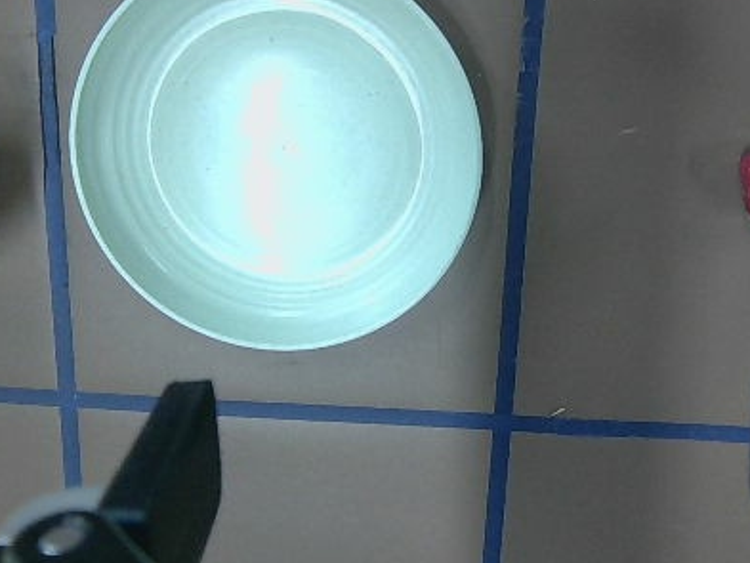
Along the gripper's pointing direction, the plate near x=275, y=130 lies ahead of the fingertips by 28 cm.
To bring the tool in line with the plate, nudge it left.
